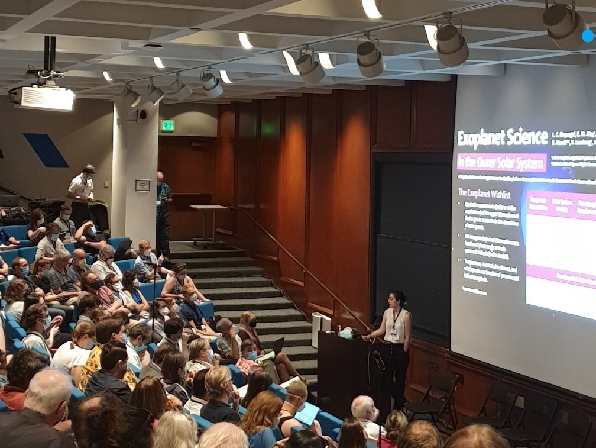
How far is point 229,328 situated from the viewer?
29.4 ft

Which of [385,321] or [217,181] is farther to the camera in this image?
[217,181]

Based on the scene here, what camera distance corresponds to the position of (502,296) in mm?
9185

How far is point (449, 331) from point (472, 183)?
1736 millimetres

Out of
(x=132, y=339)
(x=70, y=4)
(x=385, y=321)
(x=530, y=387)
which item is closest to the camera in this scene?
(x=70, y=4)

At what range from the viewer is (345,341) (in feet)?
33.5

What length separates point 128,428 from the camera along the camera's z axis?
7.82 feet

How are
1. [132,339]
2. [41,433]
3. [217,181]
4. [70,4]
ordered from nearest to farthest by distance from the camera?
[41,433] < [70,4] < [132,339] < [217,181]

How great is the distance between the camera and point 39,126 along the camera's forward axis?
53.8ft

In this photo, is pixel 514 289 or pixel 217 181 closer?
pixel 514 289

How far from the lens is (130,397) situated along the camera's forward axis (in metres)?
4.52

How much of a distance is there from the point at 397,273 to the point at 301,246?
2.75 meters

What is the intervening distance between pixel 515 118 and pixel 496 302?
6.19ft

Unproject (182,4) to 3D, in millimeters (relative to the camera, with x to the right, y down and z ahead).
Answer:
(-669, -1275, 5164)

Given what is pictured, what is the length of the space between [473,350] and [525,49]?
12.2 feet

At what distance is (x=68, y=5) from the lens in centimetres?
521

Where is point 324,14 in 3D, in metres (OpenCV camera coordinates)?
(0.17, -1.35, 5.78)

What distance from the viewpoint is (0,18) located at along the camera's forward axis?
6483 millimetres

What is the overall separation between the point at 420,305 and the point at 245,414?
5928 mm

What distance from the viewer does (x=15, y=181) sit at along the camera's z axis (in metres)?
16.4

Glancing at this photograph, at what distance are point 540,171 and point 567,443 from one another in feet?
8.42

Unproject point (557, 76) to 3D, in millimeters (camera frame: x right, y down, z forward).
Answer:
(2414, -1373, 8436)

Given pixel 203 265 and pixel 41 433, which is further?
pixel 203 265
